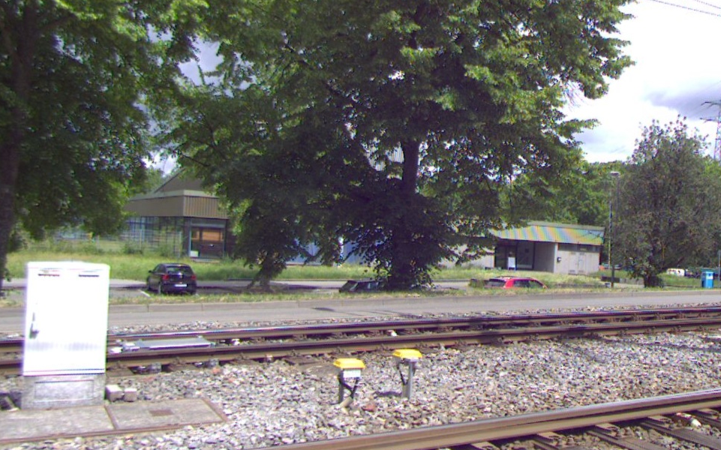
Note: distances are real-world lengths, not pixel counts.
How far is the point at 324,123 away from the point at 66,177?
750cm

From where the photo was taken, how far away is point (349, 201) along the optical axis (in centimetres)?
2030

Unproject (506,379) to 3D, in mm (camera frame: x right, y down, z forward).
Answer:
(1493, 1511, 7346)

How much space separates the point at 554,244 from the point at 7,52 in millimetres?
55997

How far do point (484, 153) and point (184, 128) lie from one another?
31.2 feet

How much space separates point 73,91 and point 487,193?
39.4 ft

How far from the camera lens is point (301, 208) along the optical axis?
2074cm

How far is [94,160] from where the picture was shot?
1990 cm

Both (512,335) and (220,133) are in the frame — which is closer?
(512,335)

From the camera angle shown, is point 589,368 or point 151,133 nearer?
point 589,368

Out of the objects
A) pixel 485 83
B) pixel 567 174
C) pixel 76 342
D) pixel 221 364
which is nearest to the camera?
pixel 76 342

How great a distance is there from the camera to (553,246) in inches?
2606

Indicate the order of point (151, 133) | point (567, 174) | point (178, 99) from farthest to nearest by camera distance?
1. point (567, 174)
2. point (151, 133)
3. point (178, 99)

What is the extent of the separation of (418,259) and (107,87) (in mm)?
9139

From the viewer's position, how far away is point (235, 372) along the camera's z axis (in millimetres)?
7351

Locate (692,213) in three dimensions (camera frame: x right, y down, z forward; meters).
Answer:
(14.25, -0.50, 30.28)

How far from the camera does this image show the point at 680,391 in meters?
6.19

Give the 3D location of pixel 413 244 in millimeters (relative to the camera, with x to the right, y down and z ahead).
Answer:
(1445, 506, 19899)

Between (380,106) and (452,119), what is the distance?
103 inches

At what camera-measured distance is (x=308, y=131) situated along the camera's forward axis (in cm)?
2014

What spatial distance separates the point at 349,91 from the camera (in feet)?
73.2

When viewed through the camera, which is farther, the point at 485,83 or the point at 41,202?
the point at 41,202

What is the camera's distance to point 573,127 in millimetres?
21515
